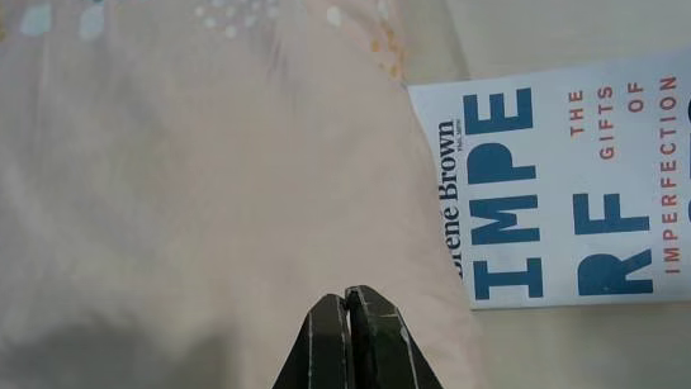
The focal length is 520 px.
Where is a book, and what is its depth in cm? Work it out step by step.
Pixel: (572, 190)
Edges: (561, 69), (572, 303)
Apparent size = sqrt((572 - 561)^2 + (303 - 69)^2) = 234 px
Real size ≈ 14.6 cm
Distance from the camera = focal length * real size / apparent size = 520 * 14.6 / 234 = 32.4 cm
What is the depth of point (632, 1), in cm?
38.7
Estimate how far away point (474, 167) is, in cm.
32.7
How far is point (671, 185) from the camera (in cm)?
30.1
